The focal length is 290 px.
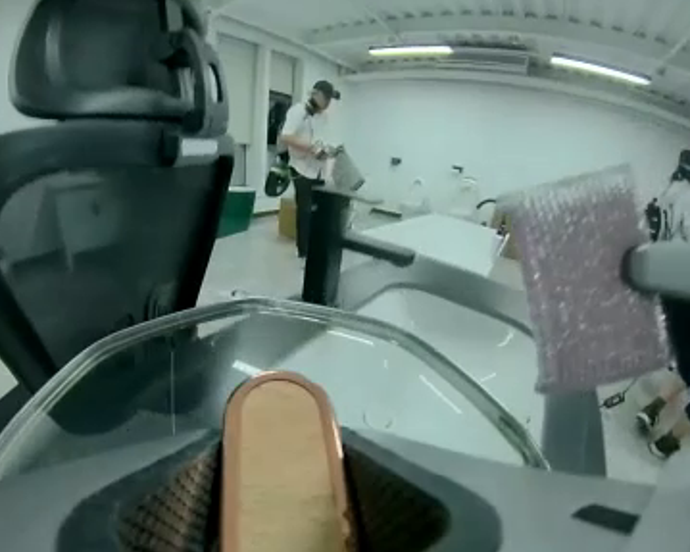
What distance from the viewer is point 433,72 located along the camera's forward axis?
401.8 centimetres

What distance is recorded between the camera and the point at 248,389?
9.5cm

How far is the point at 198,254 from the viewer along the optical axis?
557 mm

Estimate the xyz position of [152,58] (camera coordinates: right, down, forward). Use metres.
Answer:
(-0.197, -0.245, 0.230)

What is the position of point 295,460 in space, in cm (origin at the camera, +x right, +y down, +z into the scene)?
(-1.4, 5.9, 8.2)

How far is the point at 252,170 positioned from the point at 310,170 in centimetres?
222.2

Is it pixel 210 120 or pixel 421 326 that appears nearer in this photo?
pixel 210 120

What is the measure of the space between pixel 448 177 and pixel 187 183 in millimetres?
4777

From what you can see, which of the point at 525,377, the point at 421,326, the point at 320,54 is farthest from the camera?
the point at 320,54

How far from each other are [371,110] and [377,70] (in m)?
0.701

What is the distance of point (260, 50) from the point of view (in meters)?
3.505

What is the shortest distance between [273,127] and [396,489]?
497.6 cm

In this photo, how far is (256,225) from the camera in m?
3.808

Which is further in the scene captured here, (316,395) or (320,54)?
(320,54)

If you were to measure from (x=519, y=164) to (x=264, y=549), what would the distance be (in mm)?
5074

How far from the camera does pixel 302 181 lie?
2.459 meters

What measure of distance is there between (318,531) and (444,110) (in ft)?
17.339

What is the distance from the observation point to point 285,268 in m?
2.579

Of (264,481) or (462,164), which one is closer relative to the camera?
(264,481)

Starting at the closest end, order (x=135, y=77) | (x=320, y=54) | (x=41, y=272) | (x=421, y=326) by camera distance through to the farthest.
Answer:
(x=41, y=272) < (x=135, y=77) < (x=421, y=326) < (x=320, y=54)

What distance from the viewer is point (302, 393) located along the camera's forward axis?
0.099 meters

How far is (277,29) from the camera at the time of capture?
3.361 meters

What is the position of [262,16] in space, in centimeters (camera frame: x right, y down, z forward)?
(-91.6, -349.6, 303.1)
